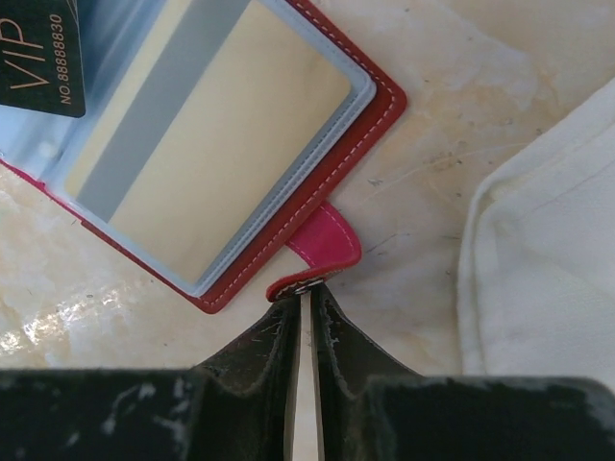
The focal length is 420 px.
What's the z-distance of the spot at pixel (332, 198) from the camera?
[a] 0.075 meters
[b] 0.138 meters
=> [b] 0.138 meters
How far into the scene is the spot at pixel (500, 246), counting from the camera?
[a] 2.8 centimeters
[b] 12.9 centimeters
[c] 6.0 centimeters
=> [b] 12.9 centimeters
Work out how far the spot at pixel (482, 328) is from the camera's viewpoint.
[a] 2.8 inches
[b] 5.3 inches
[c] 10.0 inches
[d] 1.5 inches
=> [b] 5.3 inches
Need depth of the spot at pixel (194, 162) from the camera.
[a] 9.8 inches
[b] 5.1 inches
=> [b] 5.1 inches
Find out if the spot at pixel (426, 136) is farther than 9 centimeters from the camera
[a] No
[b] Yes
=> [b] Yes
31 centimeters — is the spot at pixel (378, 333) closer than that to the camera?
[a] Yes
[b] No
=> [a] Yes
